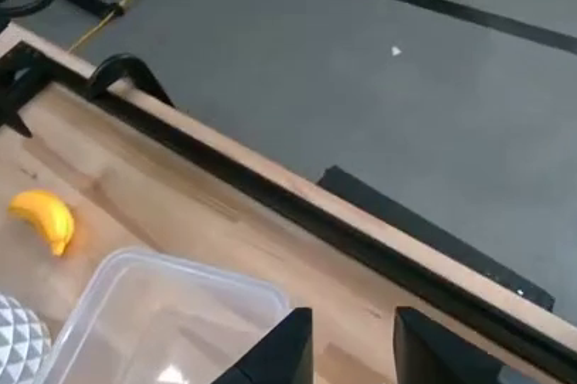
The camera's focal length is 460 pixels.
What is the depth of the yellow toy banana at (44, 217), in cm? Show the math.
True size ≈ 3.6 cm
Edges: (35, 228), (61, 201)
Size in pixels = √((61 − 35)² + (228 − 201)²) = 37 px
Distance = focal length × true size / size in pixels = 460 × 3.6 / 37 = 44.8 cm
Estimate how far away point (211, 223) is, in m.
0.448
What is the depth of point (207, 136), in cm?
49.0
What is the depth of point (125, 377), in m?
0.389
